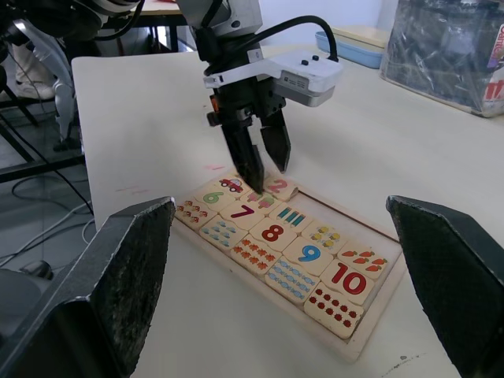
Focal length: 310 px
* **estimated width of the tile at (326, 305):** 3.5 cm.
